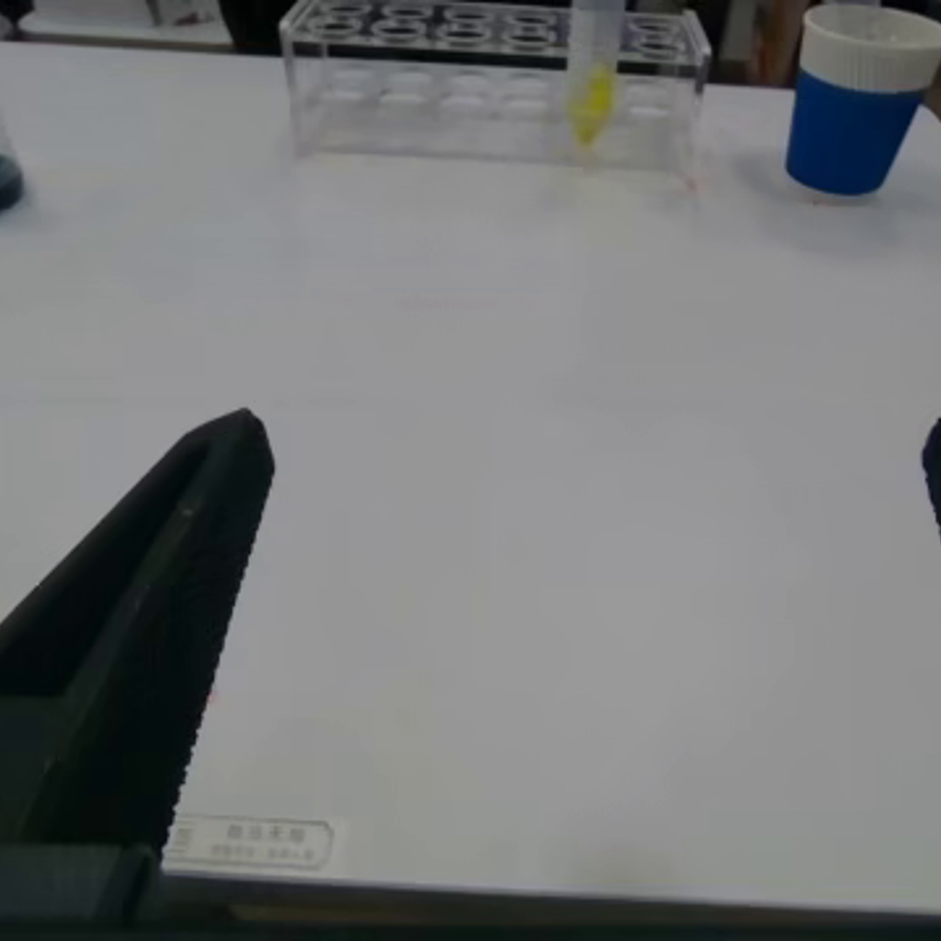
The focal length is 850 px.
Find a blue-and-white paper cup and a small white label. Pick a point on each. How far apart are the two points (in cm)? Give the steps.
Blue-and-white paper cup: pixel (874, 50), depth ≈ 43.0 cm
Small white label: pixel (270, 845), depth ≈ 20.9 cm
Difference in the image plane ≈ 39.1 cm
Depth difference = 43.0 − 20.9 = 22.1 cm
Straight-line distance = √(difference in the image plane² + depth difference²) = √(39.1² + 22.1²) = 44.9 cm
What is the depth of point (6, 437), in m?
0.315
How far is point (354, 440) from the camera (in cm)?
32.3
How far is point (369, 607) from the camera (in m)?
0.265
